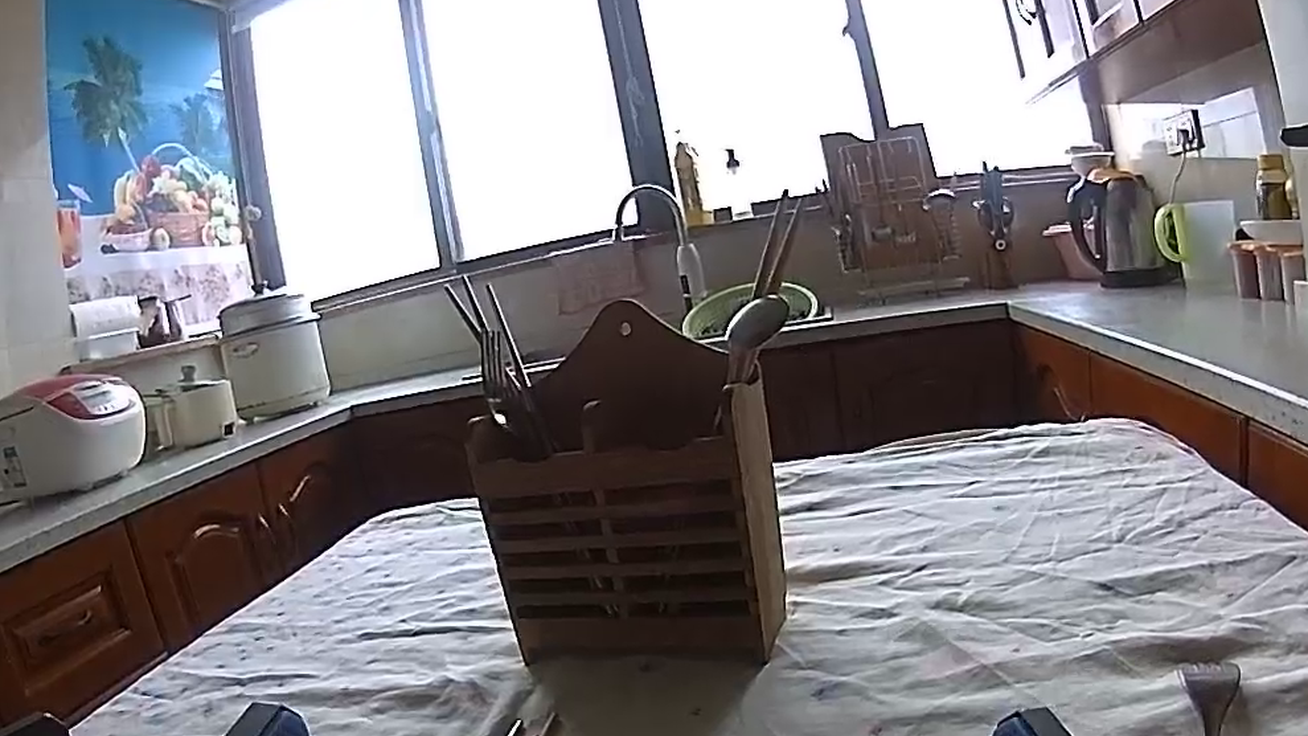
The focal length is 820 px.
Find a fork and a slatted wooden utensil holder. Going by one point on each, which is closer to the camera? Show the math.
Fork: at (1210, 685), depth ≈ 25.9 cm
Slatted wooden utensil holder: at (638, 547), depth ≈ 40.9 cm
Depths: 25.9 < 40.9
Answer: fork
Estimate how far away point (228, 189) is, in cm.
234.5
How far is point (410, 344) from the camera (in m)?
2.344
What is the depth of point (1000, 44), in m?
1.824
